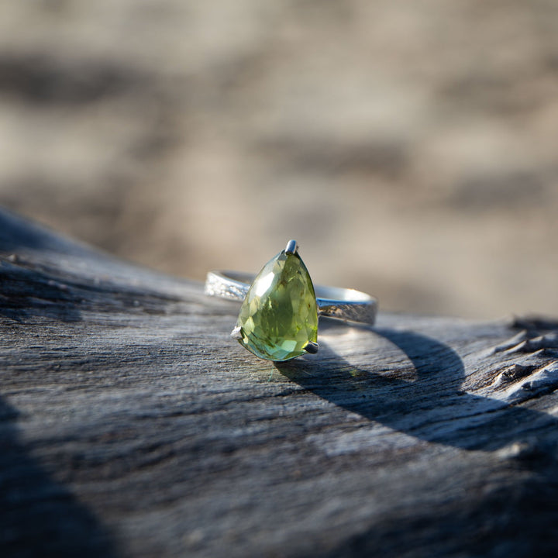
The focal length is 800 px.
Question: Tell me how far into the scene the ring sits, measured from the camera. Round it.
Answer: roughly 3 inches

